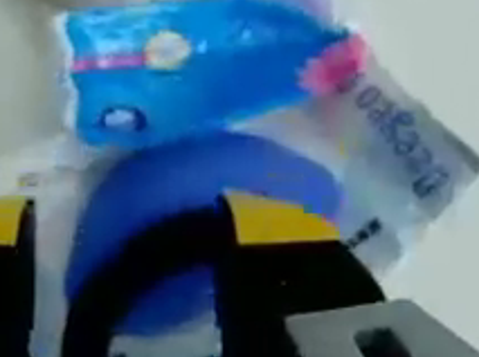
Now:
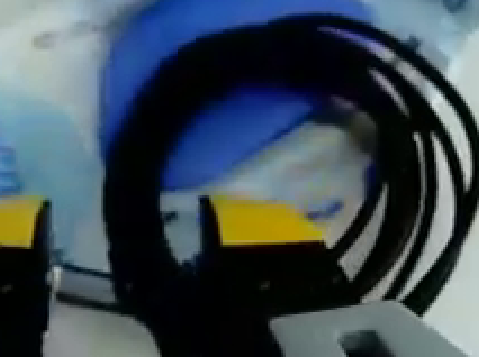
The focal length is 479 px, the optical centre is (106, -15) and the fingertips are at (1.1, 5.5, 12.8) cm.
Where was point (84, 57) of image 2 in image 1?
[63, 203]
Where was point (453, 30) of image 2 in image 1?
[416, 216]
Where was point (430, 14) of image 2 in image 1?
[397, 198]
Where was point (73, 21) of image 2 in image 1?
[57, 164]
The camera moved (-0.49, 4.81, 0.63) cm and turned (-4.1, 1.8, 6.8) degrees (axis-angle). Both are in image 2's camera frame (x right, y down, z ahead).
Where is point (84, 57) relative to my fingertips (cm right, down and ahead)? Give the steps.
Match in image 1: (63, 203)
Lens distortion: too large to triangulate
Depth by eye ≈ 17.7 cm
Right of the camera = (x - centre x) × depth / focal length = (84 - 106) × 17.7 / 479 = -0.8 cm
Down from the camera = (y - centre y) × depth / focal length = (57 - (-15)) × 17.7 / 479 = 2.7 cm
Offset = (right, down, depth) - fingertips = (-0.8, 2.7, 17.7) - (1.1, 5.5, 12.8) = (-1.9, -2.8, 4.9) cm
Between the fingers? no
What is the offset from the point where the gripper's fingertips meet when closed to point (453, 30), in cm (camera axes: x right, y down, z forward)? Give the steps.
Match in image 1: (416, 216)
Lens distortion: too large to triangulate
Depth by eye ≈ 14.3 cm
Right of the camera ≈ 12.9 cm
Down from the camera ≈ 1.7 cm
Offset = (right, down, depth) - fingertips = (12.9, 1.7, 14.3) - (1.1, 5.5, 12.8) = (11.8, -3.8, 1.5) cm
Between the fingers? no
